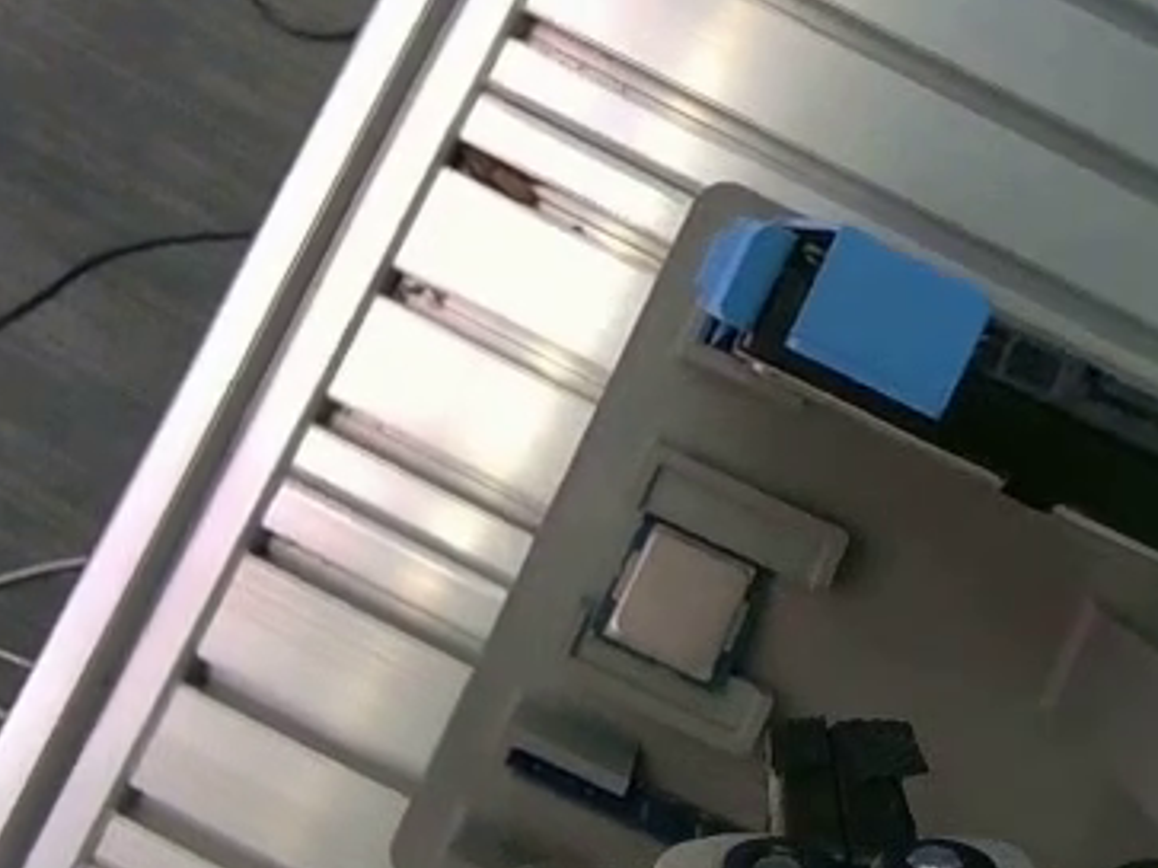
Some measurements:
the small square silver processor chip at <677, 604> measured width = 1.3 inches
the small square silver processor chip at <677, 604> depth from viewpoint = 13.0 inches
